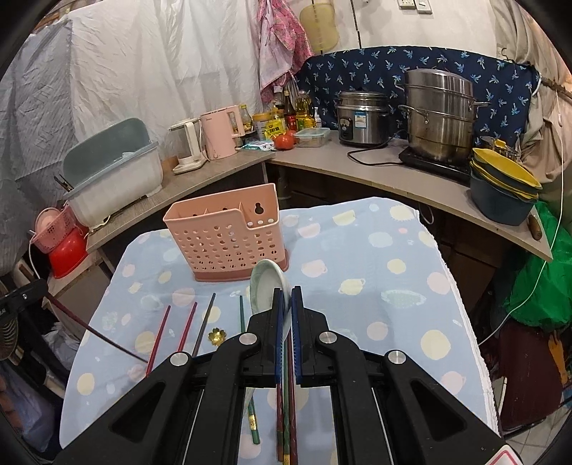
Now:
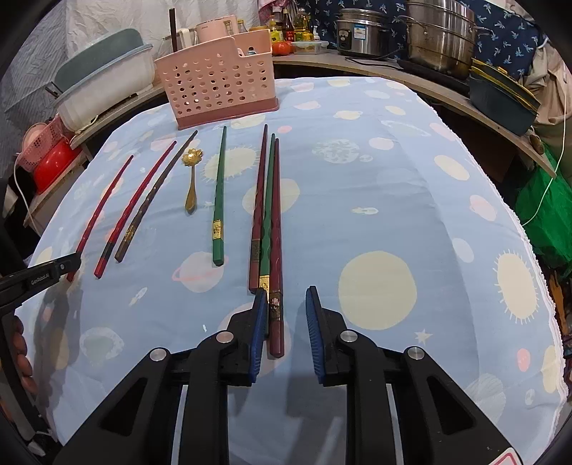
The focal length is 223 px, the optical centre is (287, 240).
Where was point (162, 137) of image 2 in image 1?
[182, 289]
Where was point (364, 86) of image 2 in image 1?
[368, 220]
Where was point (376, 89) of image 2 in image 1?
[380, 228]
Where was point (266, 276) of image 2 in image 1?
[288, 455]
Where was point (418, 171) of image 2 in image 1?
hidden
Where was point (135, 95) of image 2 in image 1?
[145, 197]
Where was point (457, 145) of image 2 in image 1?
[449, 299]
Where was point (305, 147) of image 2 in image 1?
hidden
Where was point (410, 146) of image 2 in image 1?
[403, 326]
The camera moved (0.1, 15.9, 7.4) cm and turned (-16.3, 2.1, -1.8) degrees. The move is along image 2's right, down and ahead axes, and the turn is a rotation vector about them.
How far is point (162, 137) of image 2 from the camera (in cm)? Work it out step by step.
In image 1: (182, 289)
Lens distortion: too large to triangulate
Estimated depth ≈ 32.1 cm
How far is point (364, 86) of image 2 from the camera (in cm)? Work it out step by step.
In image 1: (368, 220)
Lens distortion: too large to triangulate
Estimated depth ≈ 35.7 cm
